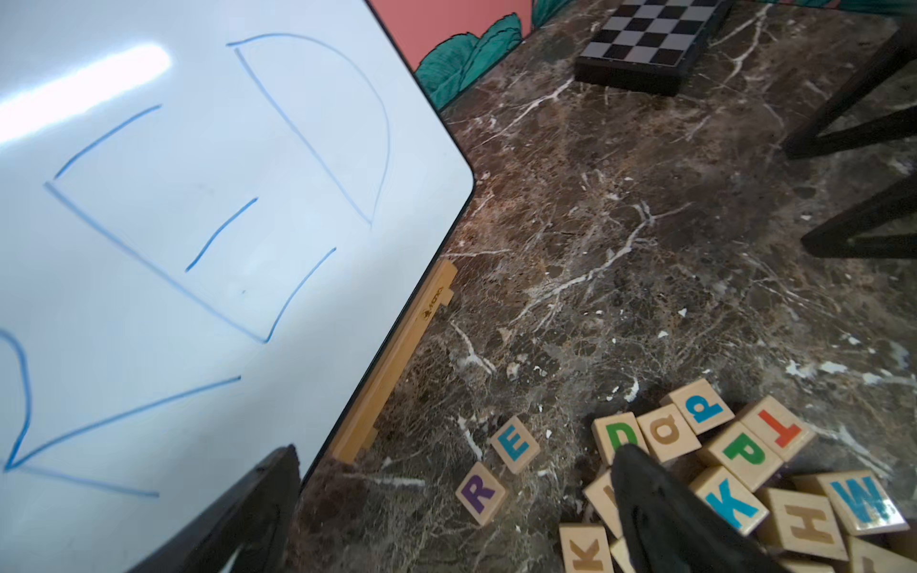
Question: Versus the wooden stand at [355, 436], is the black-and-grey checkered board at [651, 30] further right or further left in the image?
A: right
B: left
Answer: A

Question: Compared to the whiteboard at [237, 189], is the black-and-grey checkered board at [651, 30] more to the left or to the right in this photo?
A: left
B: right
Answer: B

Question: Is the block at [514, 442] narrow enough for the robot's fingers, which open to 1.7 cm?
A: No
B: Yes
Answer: A

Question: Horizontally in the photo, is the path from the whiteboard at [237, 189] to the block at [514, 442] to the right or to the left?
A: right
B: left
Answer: A

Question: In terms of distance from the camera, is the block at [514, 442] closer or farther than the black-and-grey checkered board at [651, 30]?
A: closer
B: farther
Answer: A

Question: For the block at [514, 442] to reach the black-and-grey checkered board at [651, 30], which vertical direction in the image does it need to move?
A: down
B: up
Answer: B

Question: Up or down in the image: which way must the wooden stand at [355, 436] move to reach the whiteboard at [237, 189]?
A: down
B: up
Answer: B

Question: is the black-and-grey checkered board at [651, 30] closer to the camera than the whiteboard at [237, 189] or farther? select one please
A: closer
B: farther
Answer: B

